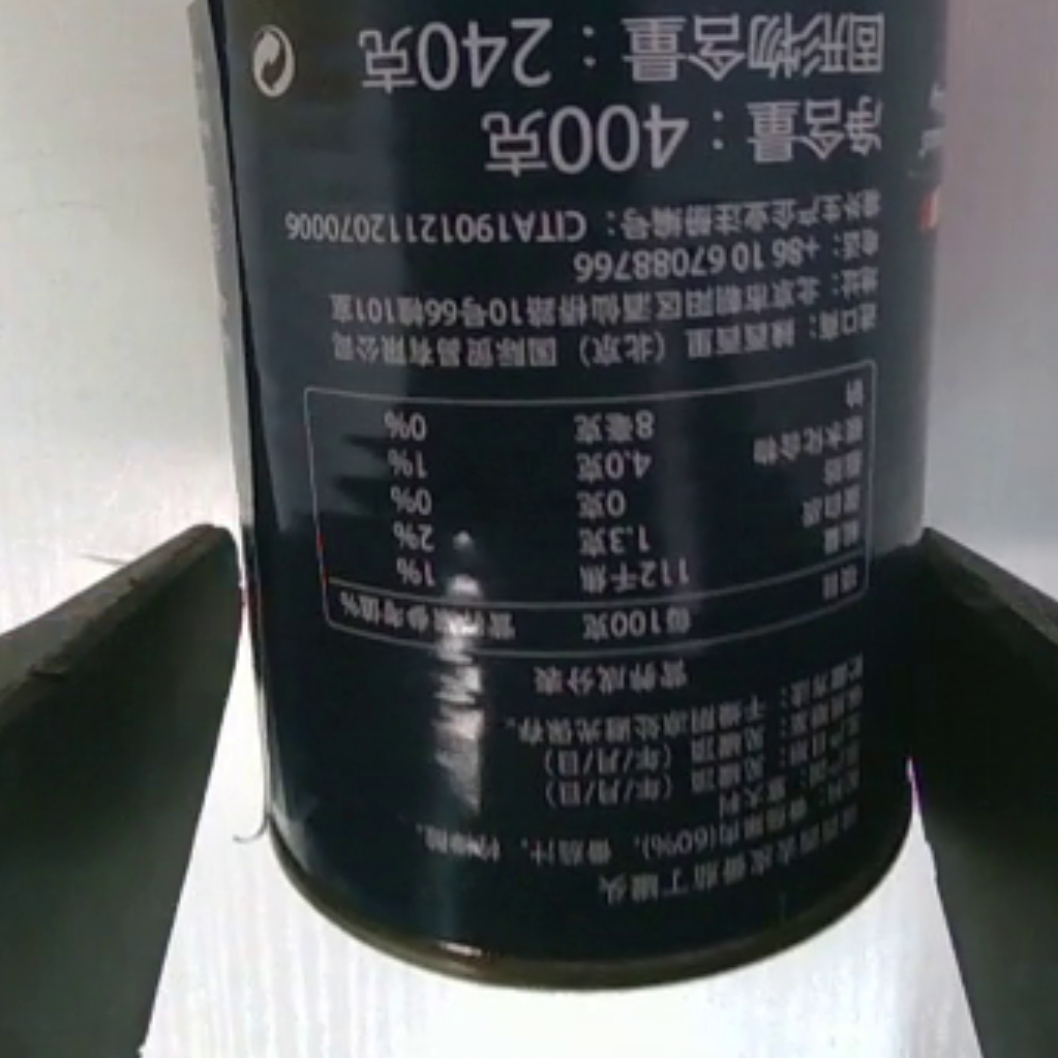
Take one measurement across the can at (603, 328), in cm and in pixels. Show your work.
Physical span ≈ 6.4 cm
Endpoints: (231, 328), (929, 328)
Apparent span = 929 − 231 = 698 px
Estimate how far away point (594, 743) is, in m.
0.103
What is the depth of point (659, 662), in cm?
10.2
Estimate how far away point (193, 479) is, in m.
0.182
